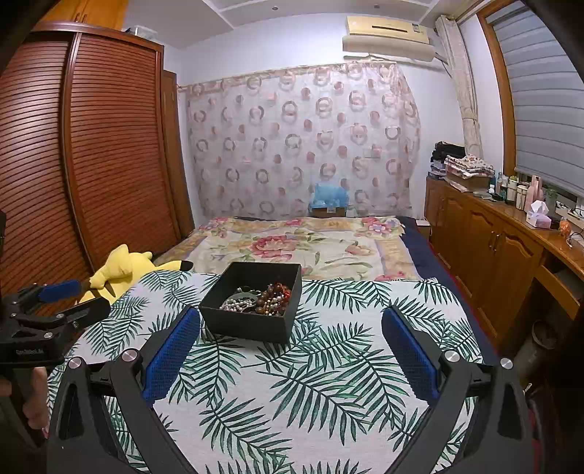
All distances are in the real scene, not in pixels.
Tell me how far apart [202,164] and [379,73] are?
6.617ft

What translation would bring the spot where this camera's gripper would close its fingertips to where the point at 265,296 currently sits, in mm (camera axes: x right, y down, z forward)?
(-41, 43, 221)

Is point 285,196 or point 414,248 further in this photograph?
point 285,196

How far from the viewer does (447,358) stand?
0.060m

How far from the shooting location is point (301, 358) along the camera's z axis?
0.268 metres

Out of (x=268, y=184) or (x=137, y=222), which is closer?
(x=137, y=222)

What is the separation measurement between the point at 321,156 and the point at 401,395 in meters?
2.066

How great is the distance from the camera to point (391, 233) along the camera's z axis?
4.139 ft

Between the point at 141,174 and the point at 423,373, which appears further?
the point at 141,174

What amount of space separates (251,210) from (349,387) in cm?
219.9

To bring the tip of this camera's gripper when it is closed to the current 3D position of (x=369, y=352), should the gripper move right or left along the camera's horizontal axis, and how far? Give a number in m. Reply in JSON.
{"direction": "right", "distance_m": 0.103}

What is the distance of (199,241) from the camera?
4.213ft

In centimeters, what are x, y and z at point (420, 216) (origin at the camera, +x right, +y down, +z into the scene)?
(132.8, -30.1, 201.8)

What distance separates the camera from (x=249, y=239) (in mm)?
1362

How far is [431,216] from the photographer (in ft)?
6.048

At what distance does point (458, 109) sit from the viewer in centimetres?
143.3

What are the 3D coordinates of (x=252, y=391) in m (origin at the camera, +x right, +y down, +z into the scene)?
(-0.046, 0.174, 0.226)

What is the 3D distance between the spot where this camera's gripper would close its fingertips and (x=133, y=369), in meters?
0.093

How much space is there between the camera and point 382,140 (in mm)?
1790

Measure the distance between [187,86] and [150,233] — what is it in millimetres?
1816

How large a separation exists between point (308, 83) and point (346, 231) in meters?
1.477

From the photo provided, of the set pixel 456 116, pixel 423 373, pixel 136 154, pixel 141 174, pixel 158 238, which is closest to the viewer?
pixel 423 373

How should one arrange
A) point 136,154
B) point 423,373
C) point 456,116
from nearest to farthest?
1. point 423,373
2. point 136,154
3. point 456,116

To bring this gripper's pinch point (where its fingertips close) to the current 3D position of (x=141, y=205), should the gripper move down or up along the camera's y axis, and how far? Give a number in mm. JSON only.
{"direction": "up", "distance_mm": 264}

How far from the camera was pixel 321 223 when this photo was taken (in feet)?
4.757

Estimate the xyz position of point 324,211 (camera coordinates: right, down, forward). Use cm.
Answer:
(30.0, -31.0, 197.3)

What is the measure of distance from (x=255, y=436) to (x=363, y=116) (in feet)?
7.245
